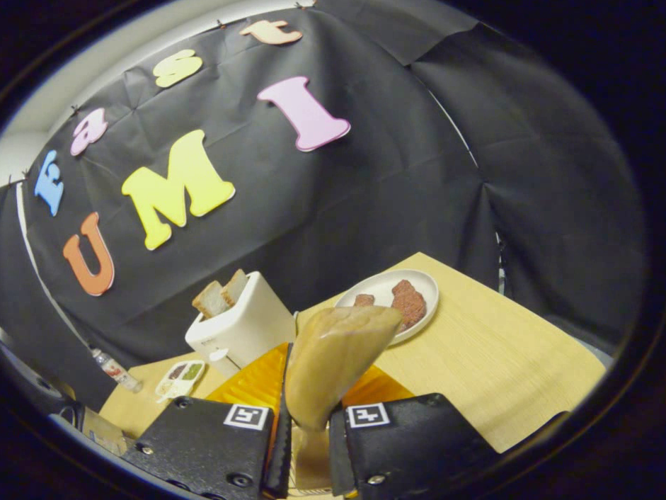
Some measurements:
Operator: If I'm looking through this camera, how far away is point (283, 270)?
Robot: I'd say 624 mm.
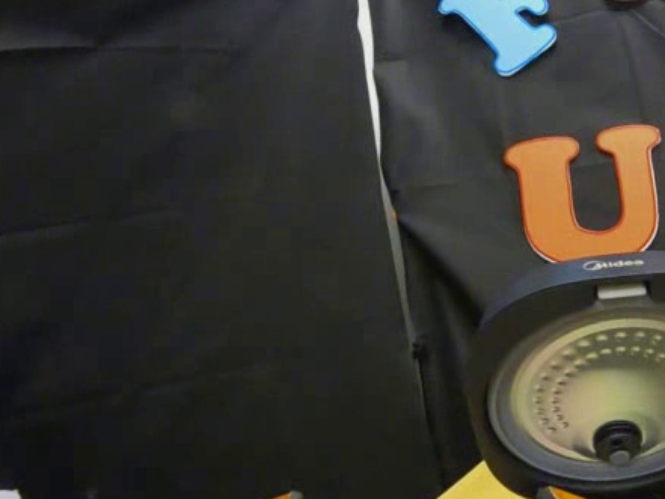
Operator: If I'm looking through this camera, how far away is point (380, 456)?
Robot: I'd say 1018 mm.
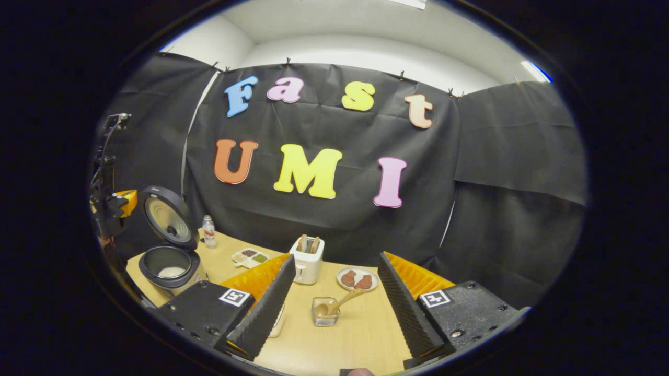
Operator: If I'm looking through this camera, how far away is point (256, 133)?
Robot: I'd say 892 mm.
